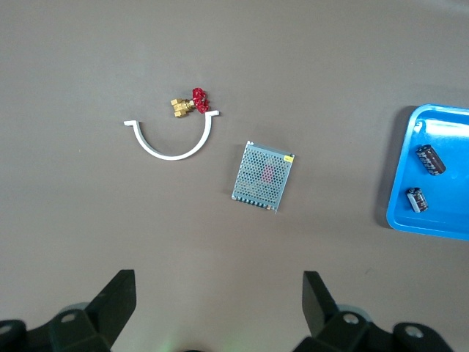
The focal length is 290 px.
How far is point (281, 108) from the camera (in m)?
0.593
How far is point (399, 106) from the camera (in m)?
0.583
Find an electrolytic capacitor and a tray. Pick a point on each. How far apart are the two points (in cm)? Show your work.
Electrolytic capacitor: pixel (427, 154), depth ≈ 56.6 cm
Tray: pixel (440, 126), depth ≈ 58.3 cm
Offset across the image ≈ 7.1 cm
Depth offset = 58.3 - 56.6 = 1.7 cm
Total distance = √(offset across the image² + depth offset²) = √(7.1² + 1.7²) = 7.3 cm
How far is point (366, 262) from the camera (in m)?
0.642
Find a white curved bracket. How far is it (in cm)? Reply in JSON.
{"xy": [215, 113], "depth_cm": 57.8}
